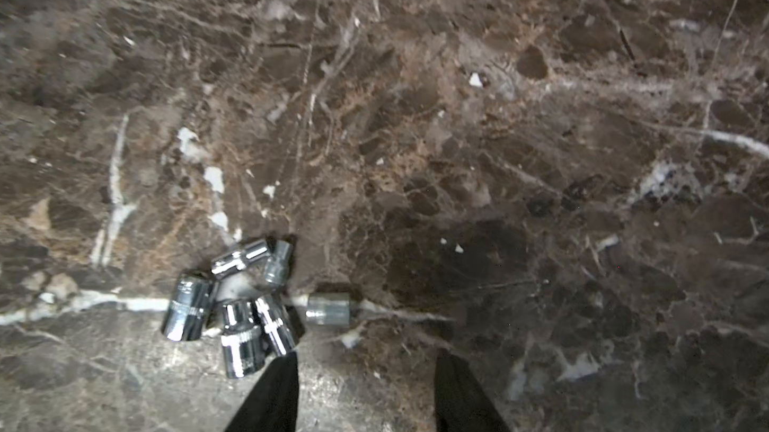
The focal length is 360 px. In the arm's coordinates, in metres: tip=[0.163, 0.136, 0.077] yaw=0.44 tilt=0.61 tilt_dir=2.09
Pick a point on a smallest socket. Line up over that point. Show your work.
Smallest socket: pixel (329, 306)
Going straight down, the gripper lands at: (372, 305)
Error right in the image ≈ -0.019 m
Error up in the image ≈ 0.002 m
Image right, in the arm's axes = (cos(yaw), sin(yaw)) = (cos(0.44), sin(0.44)) = (0.905, 0.426)
Image up, in the arm's axes = (-sin(yaw), cos(yaw)) = (-0.426, 0.905)
Move = error right × image right + error up × image up = -0.019 × (0.905, 0.426) + 0.002 × (-0.426, 0.905) = (-0.018, -0.006) m
Target = tip + move = (0.163, 0.136) + (-0.018, -0.006) = (0.145, 0.130) m
Distance to move = √((-0.018)² + (-0.006)²) = 0.019 m
Lined up already (within 0.02 m)? 0.019 < 0.02, so yes
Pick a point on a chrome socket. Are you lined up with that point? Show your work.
Chrome socket: pixel (192, 299)
Going straight down, the gripper lands at: (372, 305)
Error right in the image ≈ -0.077 m
Error up in the image ≈ 0.005 m
Image right, in the arm's axes = (cos(yaw), sin(yaw)) = (cos(0.44), sin(0.44)) = (0.905, 0.426)
Image up, in the arm's axes = (-sin(yaw), cos(yaw)) = (-0.426, 0.905)
Move = error right × image right + error up × image up = -0.077 × (0.905, 0.426) + 0.005 × (-0.426, 0.905) = (-0.072, -0.028) m
Target = tip + move = (0.163, 0.136) + (-0.072, -0.028) = (0.091, 0.108) m
Distance to move = √((-0.072)² + (-0.028)²) = 0.077 m
Lined up (within 0.02 m)? 0.077 ≥ 0.02, so no
